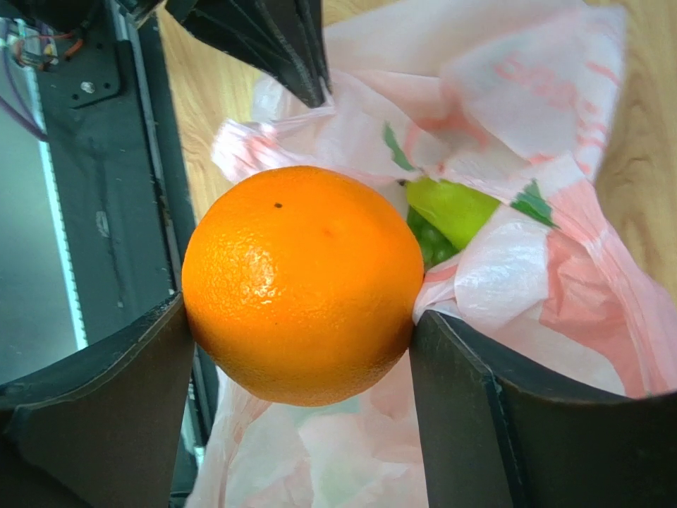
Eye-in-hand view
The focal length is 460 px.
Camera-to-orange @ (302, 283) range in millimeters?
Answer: 113
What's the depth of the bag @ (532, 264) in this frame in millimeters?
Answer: 127
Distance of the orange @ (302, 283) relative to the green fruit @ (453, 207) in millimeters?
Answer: 180
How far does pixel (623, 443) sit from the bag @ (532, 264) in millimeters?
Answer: 88
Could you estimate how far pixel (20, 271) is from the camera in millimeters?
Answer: 482
